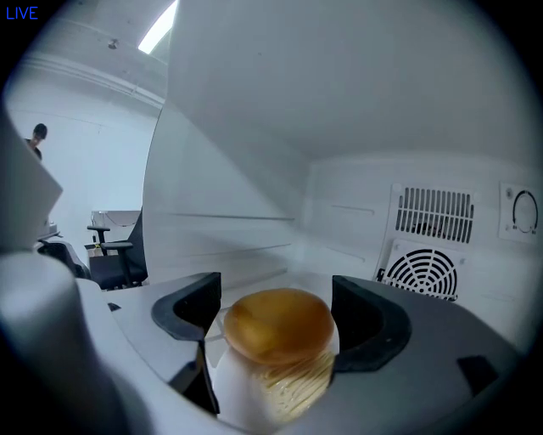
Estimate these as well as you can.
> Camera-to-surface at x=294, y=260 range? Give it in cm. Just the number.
19.9
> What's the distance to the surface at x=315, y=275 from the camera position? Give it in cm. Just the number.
17.5
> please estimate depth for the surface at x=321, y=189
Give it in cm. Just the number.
17.4
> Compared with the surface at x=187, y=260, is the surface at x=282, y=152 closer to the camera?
no
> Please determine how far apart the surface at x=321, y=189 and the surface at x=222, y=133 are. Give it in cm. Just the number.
14.3
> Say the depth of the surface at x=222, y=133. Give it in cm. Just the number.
10.9
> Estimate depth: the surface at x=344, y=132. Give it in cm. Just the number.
9.8
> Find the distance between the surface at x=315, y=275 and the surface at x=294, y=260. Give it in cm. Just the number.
4.0
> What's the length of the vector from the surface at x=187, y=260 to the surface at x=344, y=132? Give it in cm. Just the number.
19.2
